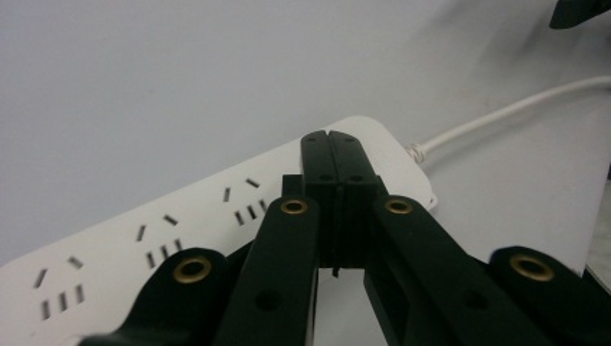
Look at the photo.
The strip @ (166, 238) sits 14 cm from the camera.
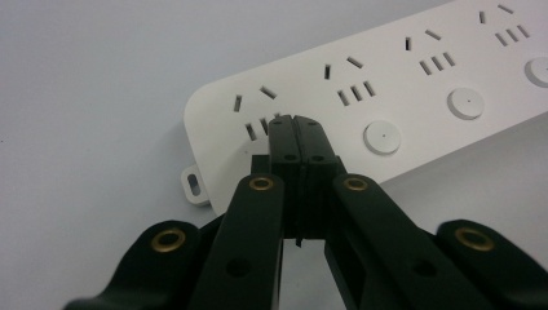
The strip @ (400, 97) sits 12 cm from the camera.
